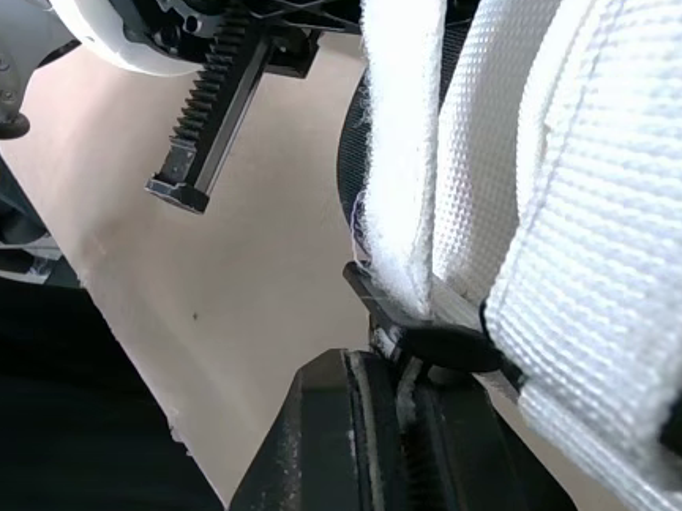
**Find the depth of the spot at pixel (122,246). Answer in inches.**
10.6

**Kindly provide the distance between the thin white strap at (398,133) and the spot at pixel (95,141). Answer in inches.**
10.2

**Of the spot at pixel (251,7) and the spot at pixel (523,215), which lies nearer to the camera?**
spot at pixel (523,215)

**which one is more distant the thin white strap at (398,133) or the spot at pixel (8,19)**
spot at pixel (8,19)

**Is the spot at pixel (337,415) at a shallower depth than the spot at pixel (95,141)? Write 1 for yes and 0 for no.**
1

